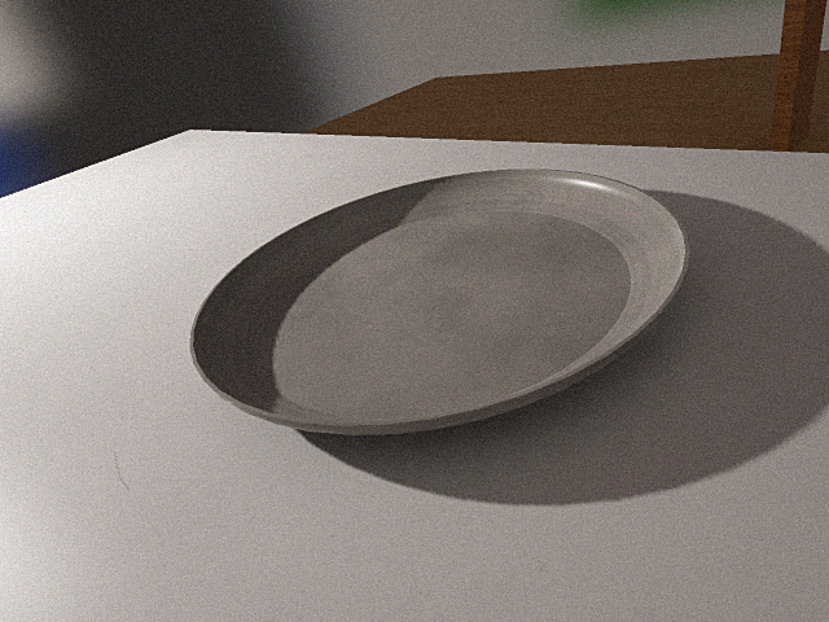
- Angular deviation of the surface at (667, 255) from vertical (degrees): 49
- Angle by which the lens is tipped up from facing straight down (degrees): 60
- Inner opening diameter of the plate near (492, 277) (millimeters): 220
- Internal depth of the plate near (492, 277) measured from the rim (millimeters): 18
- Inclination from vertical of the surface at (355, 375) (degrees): 90
